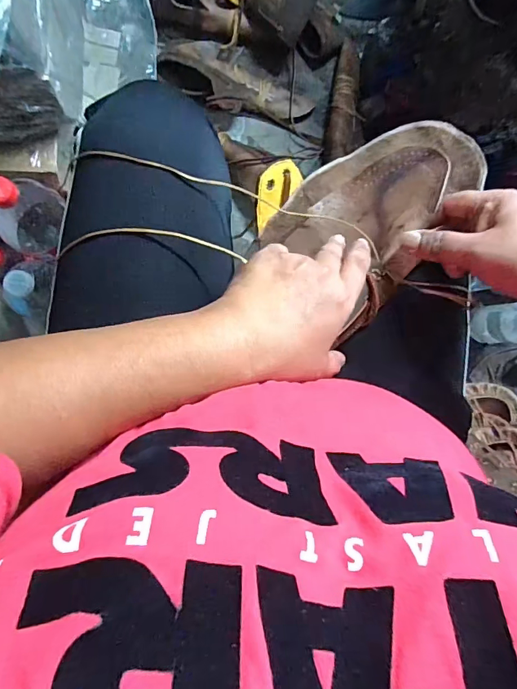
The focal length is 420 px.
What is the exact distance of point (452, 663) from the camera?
0.14m

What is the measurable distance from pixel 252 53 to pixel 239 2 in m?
0.08

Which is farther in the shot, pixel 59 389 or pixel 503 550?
pixel 59 389

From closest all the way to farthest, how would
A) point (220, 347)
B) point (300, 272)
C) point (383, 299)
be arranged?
1. point (220, 347)
2. point (300, 272)
3. point (383, 299)

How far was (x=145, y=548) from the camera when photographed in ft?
0.47

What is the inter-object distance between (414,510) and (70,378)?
176mm

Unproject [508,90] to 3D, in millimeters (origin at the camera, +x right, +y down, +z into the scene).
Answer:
(309, -316, 541)

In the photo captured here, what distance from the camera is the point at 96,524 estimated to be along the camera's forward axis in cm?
15.0

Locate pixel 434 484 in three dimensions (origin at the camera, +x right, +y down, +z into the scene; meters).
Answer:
(0.080, 0.064, 0.199)

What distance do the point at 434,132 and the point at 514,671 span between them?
36.0cm

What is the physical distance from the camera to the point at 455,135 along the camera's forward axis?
13.97 inches

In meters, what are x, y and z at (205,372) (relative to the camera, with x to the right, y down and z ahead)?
(-0.032, 0.017, 0.251)

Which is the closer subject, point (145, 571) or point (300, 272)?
point (145, 571)

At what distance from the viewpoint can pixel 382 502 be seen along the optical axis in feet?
0.62

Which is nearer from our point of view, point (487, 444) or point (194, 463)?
point (194, 463)

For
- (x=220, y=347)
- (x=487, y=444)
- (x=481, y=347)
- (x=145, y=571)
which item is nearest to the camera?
(x=145, y=571)

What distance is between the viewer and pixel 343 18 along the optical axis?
801mm

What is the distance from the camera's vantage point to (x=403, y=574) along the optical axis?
0.539 ft

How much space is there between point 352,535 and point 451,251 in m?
0.21

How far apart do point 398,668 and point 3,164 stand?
0.63 meters

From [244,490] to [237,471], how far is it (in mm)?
11

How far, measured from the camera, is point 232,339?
10.16 inches

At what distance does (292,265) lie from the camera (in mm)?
290
